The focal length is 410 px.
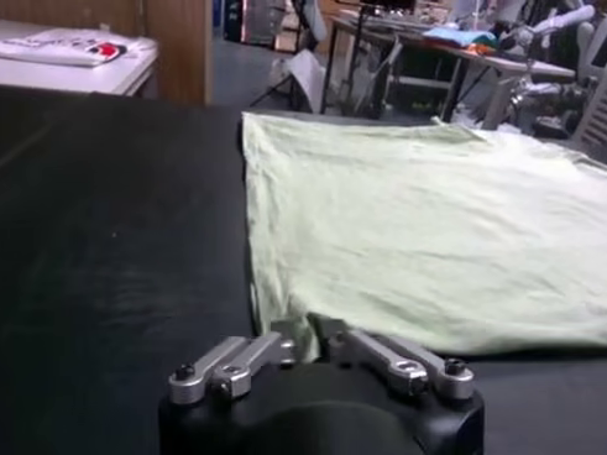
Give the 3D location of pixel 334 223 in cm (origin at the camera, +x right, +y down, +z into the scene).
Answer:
(2.8, -0.4, 37.8)

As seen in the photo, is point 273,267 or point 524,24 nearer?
point 273,267

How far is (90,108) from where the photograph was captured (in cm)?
54.0

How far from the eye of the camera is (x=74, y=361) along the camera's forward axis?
0.693 feet

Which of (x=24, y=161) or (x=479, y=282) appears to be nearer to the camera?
(x=479, y=282)

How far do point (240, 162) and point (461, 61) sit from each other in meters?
2.30

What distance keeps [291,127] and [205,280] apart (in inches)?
13.71

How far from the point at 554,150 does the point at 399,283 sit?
1.679ft

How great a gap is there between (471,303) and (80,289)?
0.27 meters

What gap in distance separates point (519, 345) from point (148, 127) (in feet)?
1.52

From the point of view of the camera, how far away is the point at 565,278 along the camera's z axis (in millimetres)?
352

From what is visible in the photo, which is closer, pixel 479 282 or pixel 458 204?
pixel 479 282

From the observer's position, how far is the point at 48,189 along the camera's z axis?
13.96 inches

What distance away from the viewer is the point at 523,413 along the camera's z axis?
22.7 centimetres

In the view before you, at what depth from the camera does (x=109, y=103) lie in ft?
1.86

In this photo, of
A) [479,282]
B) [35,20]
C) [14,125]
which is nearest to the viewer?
[479,282]

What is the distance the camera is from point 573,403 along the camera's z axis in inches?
9.40

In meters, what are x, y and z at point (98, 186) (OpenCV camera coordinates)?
(-0.192, -0.039, 0.372)

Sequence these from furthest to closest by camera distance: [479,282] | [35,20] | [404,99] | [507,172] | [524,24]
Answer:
1. [404,99]
2. [524,24]
3. [35,20]
4. [507,172]
5. [479,282]

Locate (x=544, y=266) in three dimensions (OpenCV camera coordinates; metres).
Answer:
(0.214, 0.035, 0.366)

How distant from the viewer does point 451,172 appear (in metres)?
0.53

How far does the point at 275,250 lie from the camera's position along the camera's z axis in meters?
0.32

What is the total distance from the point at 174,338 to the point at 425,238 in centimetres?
24.3
